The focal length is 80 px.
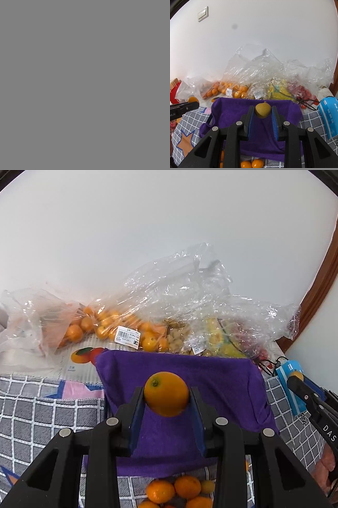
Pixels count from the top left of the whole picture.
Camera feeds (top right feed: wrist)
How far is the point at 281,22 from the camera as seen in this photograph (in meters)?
0.258

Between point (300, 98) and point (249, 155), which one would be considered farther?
point (300, 98)

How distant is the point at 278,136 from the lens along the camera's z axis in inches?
2.31

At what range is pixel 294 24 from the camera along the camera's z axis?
247mm

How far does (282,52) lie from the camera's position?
33.9cm

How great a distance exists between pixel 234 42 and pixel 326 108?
1.598ft

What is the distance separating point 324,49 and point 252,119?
0.462 m

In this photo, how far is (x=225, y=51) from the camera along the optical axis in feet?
1.269

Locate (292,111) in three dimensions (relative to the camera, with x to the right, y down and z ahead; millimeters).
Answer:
(134, 96, 242)

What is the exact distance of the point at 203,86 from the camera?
36.7 centimetres

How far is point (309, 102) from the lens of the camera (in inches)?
10.49

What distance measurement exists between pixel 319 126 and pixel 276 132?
25.3 centimetres

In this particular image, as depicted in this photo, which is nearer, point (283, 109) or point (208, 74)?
point (283, 109)

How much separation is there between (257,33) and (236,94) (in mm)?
302

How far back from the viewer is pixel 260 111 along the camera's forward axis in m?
0.111

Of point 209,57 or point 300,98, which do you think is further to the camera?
point 209,57

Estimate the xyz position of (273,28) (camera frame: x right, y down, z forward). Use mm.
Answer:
(76, -247, 286)

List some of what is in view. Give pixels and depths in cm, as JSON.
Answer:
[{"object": "yellow-brown speckled pear-like fruit", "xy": [262, 111], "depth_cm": 11.1}]
